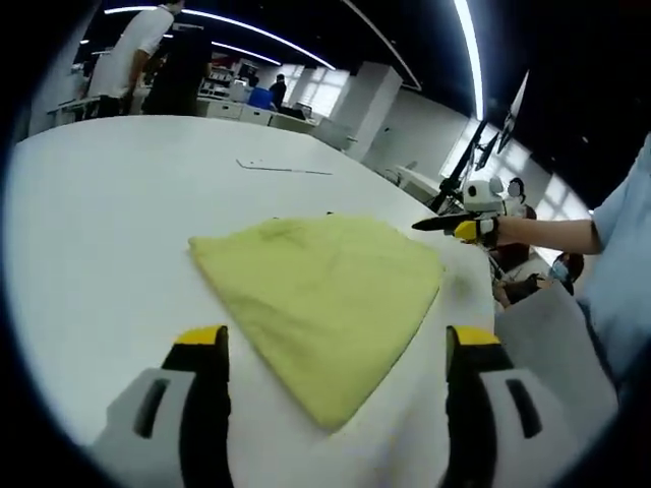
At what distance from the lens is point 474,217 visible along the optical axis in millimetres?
357

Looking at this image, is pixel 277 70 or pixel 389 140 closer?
pixel 389 140

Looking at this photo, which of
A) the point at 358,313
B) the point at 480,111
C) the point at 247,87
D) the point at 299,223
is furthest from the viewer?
the point at 480,111

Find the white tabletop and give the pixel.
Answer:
[91, 234]

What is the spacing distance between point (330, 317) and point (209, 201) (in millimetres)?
220

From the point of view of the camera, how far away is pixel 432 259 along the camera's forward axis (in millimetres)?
397

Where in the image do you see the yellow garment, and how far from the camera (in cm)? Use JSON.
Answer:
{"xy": [319, 290], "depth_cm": 21.1}

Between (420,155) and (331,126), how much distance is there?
261.1 cm

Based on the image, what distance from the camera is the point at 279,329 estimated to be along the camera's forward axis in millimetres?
154

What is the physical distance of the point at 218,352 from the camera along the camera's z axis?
0.260ft

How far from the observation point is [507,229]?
0.319 metres

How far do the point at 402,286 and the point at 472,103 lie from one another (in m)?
5.121

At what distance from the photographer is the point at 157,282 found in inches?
5.19

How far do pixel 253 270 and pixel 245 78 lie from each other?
18.097ft

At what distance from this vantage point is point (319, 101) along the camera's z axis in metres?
5.078

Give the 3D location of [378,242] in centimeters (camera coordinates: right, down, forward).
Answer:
(7.4, 0.6, 35.4)

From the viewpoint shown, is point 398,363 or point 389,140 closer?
point 398,363

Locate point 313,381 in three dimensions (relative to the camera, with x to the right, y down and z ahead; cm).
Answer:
(-1.5, 10.4, 13.1)

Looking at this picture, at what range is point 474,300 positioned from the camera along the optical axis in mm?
349
